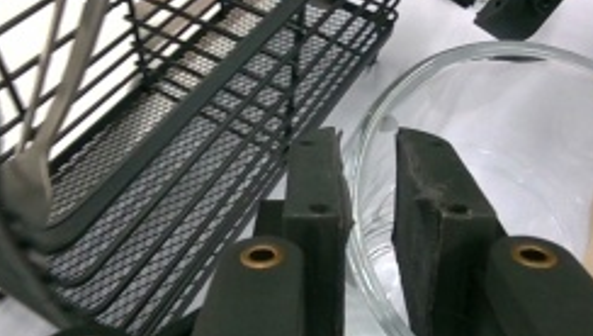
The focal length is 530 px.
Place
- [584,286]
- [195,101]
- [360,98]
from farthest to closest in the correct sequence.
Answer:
[360,98] → [195,101] → [584,286]

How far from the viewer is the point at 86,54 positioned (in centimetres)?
14.4

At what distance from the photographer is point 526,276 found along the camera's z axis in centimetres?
6.7

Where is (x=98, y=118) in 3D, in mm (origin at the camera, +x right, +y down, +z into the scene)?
(-91, -23, 249)

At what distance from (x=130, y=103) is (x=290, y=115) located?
110 mm

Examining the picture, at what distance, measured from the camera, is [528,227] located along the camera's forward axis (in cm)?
20.2

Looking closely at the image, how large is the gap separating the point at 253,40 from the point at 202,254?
8.8 centimetres

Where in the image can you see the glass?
[565, 176]

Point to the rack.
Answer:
(178, 91)

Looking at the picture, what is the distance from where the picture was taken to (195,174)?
24.2 cm

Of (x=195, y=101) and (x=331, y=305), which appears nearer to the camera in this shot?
(x=331, y=305)

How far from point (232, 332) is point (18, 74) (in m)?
0.147

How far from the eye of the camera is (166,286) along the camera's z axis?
0.212 m

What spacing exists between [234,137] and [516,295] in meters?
0.205

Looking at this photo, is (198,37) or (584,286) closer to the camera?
(584,286)

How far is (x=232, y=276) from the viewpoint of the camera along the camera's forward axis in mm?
70

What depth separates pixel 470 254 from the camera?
7.8 centimetres

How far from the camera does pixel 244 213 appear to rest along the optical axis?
201 mm

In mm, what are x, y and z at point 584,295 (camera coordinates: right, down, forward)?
(36, 16, 64)
